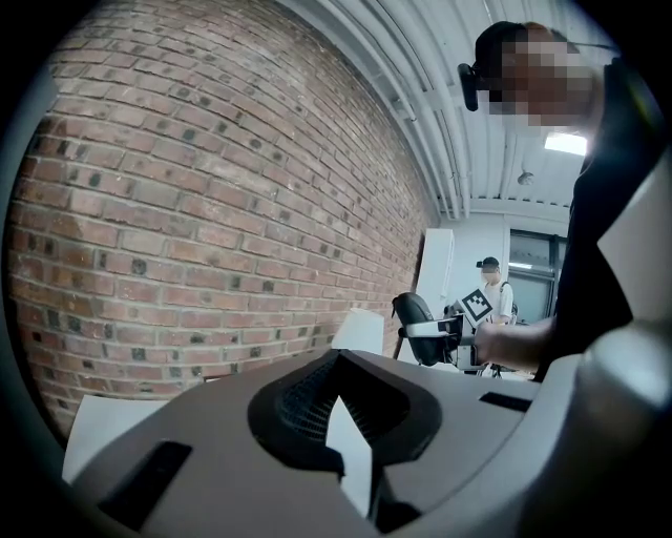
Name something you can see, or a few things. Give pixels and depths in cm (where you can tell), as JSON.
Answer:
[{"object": "case", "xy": [414, 315], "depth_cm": 29.3}, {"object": "person", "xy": [490, 290]}]

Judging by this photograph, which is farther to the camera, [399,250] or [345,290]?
[399,250]

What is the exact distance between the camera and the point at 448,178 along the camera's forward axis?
141.6 cm

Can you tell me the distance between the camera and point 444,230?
1.43 m

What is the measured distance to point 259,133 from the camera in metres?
0.38

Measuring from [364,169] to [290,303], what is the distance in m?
0.77

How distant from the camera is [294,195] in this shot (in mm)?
515

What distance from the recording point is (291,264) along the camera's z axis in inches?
21.56

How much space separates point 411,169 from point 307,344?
5.345ft

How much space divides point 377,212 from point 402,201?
1.409ft

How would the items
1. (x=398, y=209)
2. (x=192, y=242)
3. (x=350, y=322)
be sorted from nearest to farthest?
(x=192, y=242) → (x=350, y=322) → (x=398, y=209)

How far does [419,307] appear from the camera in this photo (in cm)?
29.9

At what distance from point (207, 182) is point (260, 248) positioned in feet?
0.80

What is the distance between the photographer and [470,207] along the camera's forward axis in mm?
2115

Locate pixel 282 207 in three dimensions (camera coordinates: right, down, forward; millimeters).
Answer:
(-175, -202, 492)

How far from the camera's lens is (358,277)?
33.61 inches

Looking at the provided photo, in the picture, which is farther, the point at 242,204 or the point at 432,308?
the point at 432,308

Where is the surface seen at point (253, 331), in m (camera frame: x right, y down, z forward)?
(-0.273, 0.212, 0.472)
